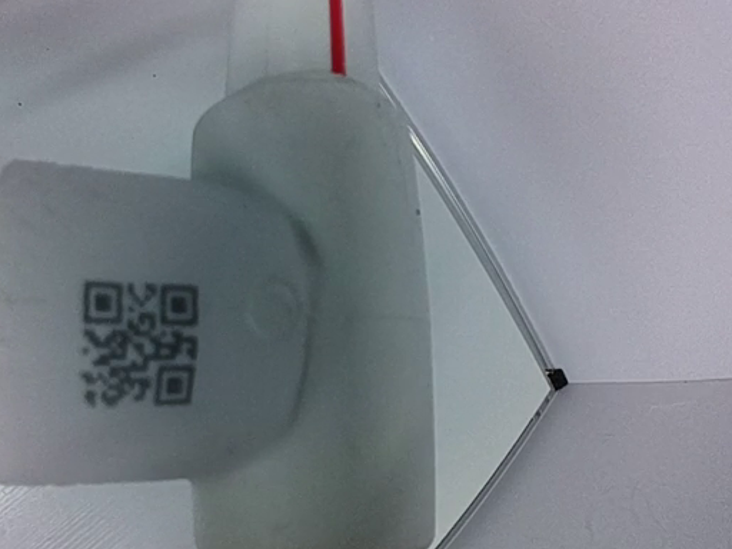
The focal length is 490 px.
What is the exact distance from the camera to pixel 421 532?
57mm

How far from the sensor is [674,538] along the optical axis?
39.0 centimetres

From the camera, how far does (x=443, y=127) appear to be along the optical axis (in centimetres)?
62.7

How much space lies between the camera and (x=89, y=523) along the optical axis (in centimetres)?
34.2

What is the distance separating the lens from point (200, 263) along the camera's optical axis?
0.045m

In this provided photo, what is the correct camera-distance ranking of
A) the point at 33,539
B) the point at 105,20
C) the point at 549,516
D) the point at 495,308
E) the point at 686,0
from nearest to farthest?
the point at 33,539, the point at 686,0, the point at 105,20, the point at 549,516, the point at 495,308

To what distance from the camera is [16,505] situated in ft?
1.016

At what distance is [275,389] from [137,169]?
44.1 centimetres

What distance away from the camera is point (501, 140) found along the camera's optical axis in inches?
22.88

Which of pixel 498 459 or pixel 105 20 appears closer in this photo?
pixel 105 20

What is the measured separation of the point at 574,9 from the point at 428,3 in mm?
179

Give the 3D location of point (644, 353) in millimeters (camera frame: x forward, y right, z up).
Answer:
(601, 384, -105)

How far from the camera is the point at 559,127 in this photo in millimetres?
518

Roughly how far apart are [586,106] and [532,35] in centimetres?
9.6

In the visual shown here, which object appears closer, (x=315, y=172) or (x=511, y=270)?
(x=315, y=172)

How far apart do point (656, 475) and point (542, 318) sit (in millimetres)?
289

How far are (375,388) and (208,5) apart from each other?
57.4 centimetres

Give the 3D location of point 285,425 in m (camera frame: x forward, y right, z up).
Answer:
(0.051, -0.009, -0.016)

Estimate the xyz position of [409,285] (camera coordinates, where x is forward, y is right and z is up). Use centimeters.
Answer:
(6.3, 0.6, -0.1)

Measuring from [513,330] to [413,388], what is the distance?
2.139 ft

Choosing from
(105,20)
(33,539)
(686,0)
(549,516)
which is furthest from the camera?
(549,516)

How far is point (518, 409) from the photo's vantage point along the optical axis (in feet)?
2.162
